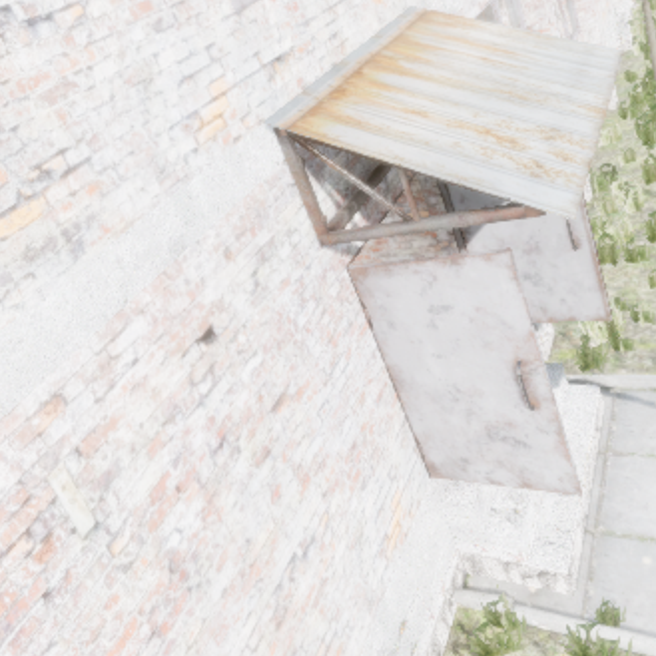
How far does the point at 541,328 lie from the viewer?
8654mm

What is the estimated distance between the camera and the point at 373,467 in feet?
16.9

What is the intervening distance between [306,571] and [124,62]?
3.30 metres

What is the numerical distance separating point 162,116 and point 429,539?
14.1 feet

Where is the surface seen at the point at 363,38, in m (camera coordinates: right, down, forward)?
(0.29, -2.51, 5.42)

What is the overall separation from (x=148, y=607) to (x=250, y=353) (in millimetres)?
1472

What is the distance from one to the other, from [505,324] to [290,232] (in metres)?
1.63

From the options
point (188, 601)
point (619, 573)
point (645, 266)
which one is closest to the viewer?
point (188, 601)

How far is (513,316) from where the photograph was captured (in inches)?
184

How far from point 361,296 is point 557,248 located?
105 inches

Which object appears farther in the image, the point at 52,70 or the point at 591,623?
the point at 591,623

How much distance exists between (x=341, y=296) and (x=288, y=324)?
0.75 m

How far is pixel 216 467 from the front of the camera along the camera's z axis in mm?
3606

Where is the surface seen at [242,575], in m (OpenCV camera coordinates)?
(-0.52, 1.39, 3.77)

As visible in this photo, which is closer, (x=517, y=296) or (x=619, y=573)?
(x=517, y=296)

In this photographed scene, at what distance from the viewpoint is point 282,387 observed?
13.7ft

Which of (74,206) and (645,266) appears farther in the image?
(645,266)

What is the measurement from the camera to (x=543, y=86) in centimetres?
514

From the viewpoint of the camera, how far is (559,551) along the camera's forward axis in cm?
618

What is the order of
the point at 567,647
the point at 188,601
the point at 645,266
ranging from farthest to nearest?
1. the point at 645,266
2. the point at 567,647
3. the point at 188,601

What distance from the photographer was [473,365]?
5.08 metres

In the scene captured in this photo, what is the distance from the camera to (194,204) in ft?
11.5

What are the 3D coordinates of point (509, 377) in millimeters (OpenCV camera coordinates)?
(1260, 329, 5011)
